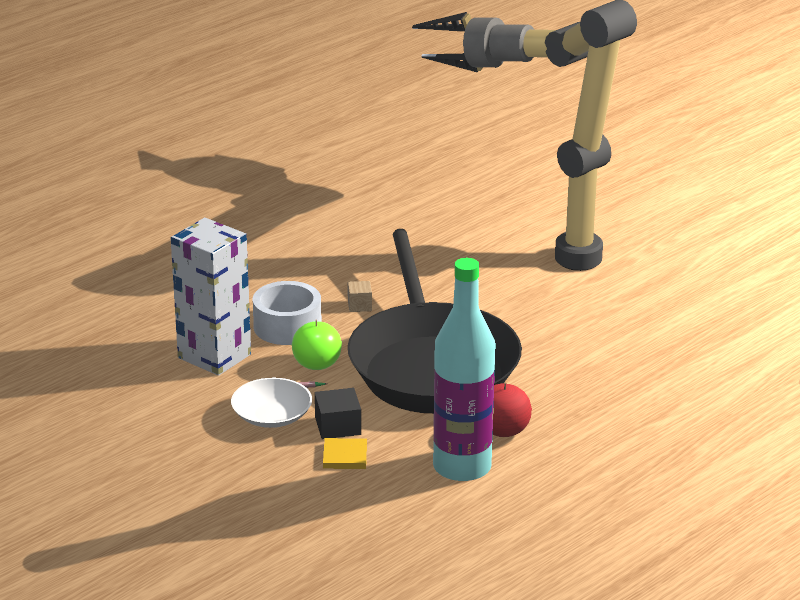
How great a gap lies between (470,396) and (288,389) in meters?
0.325

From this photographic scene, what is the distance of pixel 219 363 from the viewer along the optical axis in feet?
9.568

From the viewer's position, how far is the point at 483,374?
2641mm

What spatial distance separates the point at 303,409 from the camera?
9.293 feet

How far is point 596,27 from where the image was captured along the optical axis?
116.23 inches

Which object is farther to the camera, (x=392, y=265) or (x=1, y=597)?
(x=392, y=265)

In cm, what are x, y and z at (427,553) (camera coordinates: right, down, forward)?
(3.4, 31.0, 258.9)

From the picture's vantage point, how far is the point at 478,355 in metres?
2.623

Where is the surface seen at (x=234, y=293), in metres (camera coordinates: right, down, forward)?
(-0.226, -0.009, 2.893)

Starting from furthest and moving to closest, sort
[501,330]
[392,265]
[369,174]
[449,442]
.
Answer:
1. [369,174]
2. [392,265]
3. [501,330]
4. [449,442]

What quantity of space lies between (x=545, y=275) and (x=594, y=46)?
37.8cm

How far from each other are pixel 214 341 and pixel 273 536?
380 millimetres

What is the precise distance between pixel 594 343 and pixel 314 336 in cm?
40.6

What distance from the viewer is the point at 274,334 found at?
2988 millimetres

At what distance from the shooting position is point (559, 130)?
11.730 ft

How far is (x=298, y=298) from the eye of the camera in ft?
10.012
